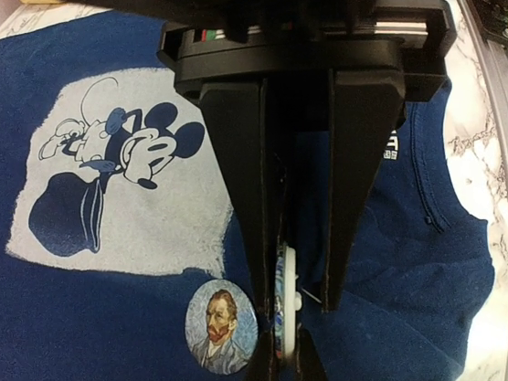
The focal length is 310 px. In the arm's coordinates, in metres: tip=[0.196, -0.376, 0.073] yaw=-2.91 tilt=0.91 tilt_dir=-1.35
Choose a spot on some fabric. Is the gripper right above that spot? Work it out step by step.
Fabric: pixel (109, 218)
Where the gripper would land: (284, 339)
Gap right in the picture ≈ -0.112 m
Gap up in the picture ≈ 0.066 m
Picture right, in the arm's axes = (cos(yaw), sin(yaw)) = (cos(-2.91), sin(-2.91)) = (-0.973, -0.230)
Picture up, in the arm's axes = (-sin(yaw), cos(yaw)) = (0.230, -0.973)
Move = gap right * picture right + gap up * picture up = -0.112 * (-0.973, -0.230) + 0.066 * (0.230, -0.973) = (0.124, -0.038) m
Goal = tip + move = (0.196, -0.376) + (0.124, -0.038) = (0.320, -0.414) m
Length of the move = sqrt(0.124^2 + (-0.038)^2) = 0.130 m
Lined up (within 0.02 m)? 0.130 >= 0.02, so no
